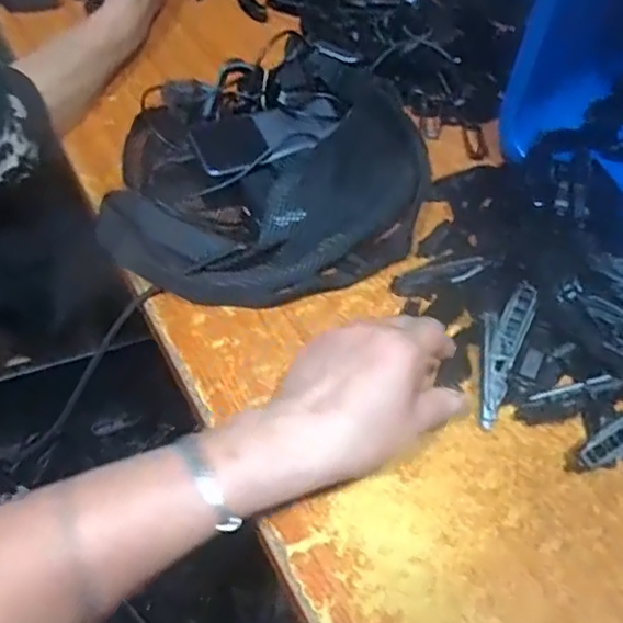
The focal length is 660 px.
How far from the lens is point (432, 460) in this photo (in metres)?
0.433

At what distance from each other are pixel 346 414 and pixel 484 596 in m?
0.139

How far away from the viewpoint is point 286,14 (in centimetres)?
76.8

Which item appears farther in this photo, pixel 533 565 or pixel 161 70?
pixel 161 70

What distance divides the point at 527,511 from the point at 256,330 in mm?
221

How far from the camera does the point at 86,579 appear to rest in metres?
0.304

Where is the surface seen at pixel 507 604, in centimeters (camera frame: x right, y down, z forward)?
(11.2, 16.8, 37.9)

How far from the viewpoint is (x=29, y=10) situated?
30.05 inches

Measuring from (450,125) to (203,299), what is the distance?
1.074ft

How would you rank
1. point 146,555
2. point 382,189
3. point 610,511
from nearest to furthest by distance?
point 146,555, point 610,511, point 382,189

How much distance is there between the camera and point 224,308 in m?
0.503

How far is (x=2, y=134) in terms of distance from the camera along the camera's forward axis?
554 mm

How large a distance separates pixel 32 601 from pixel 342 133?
0.393m

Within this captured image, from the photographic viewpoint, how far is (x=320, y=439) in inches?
13.56

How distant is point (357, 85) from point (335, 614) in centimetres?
43.9

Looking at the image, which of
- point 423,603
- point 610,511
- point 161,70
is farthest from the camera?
point 161,70

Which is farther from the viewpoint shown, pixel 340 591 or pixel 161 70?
pixel 161 70

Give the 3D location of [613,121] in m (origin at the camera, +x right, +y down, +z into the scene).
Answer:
(0.287, -0.181, 0.629)

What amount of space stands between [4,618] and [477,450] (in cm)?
28.9

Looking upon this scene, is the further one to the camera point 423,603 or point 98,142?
point 98,142

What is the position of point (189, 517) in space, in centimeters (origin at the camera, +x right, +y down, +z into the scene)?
(-5.9, 9.9, 31.8)

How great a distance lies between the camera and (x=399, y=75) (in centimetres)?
65.3

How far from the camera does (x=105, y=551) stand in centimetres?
30.4
